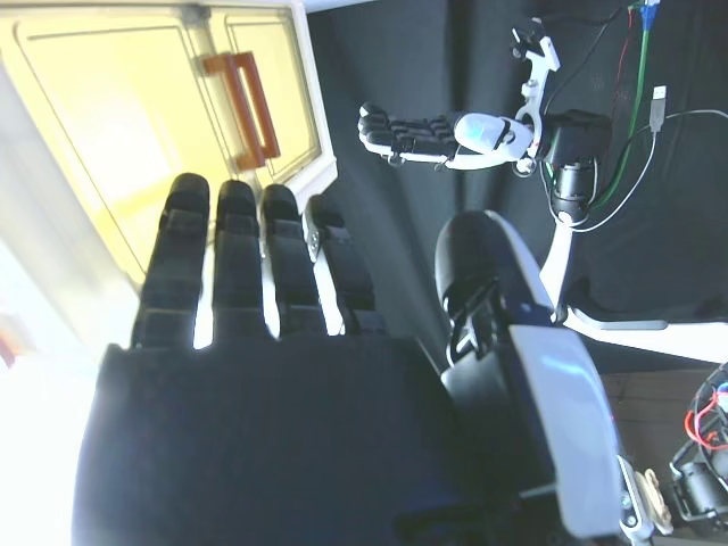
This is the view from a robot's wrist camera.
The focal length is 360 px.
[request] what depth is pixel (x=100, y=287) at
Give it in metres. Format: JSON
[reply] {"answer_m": 0.122}
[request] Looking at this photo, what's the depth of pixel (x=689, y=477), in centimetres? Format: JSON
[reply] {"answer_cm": 32.8}
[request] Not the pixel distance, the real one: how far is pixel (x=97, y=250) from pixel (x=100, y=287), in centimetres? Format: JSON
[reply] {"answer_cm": 1.3}
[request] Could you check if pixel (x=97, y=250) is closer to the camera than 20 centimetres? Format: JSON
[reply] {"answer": true}
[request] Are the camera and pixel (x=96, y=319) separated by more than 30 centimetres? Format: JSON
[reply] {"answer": false}
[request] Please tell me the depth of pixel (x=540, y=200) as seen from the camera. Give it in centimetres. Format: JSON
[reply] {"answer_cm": 90.4}
